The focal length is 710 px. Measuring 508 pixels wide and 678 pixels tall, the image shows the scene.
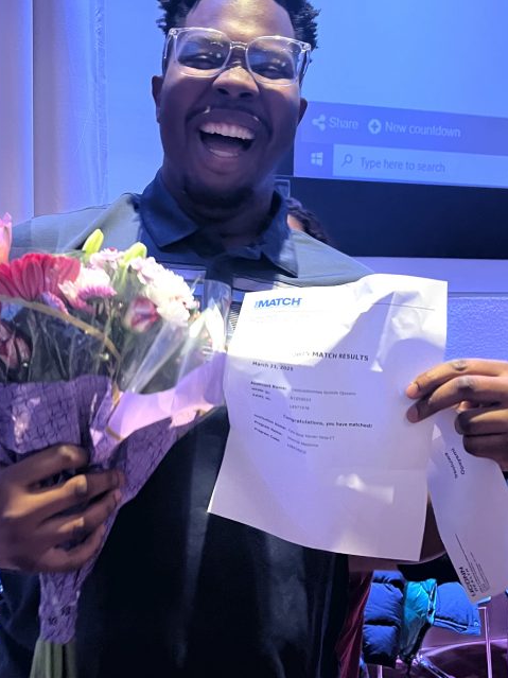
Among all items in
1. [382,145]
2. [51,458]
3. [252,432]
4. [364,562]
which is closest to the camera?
[51,458]

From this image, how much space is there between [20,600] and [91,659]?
11 cm

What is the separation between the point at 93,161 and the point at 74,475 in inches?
60.6

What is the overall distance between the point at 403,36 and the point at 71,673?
218 cm

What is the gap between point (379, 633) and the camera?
6.81 feet

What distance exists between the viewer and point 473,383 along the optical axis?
730mm

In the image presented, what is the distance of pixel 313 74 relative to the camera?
2.25m

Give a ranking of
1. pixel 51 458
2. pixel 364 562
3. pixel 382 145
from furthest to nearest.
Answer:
pixel 382 145, pixel 364 562, pixel 51 458

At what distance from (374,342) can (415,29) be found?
76.2 inches

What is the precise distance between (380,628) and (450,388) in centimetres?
160

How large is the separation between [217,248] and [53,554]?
1.61 feet

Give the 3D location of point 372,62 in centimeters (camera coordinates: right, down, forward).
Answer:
(38, -89, 230)

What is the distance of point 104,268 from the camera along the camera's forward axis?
2.07 feet

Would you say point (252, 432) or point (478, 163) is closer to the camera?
point (252, 432)

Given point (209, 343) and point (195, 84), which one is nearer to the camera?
point (209, 343)

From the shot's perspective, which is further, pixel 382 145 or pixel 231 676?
pixel 382 145

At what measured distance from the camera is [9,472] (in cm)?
63

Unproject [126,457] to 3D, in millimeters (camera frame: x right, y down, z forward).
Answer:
(-124, 115, 678)

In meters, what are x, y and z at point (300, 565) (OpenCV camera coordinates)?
(0.05, 0.27, 0.85)

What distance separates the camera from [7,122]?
75.9 inches

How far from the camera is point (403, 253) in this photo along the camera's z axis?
242 centimetres

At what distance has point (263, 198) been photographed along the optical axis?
1022mm

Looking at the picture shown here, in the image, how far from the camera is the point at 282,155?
3.35 feet
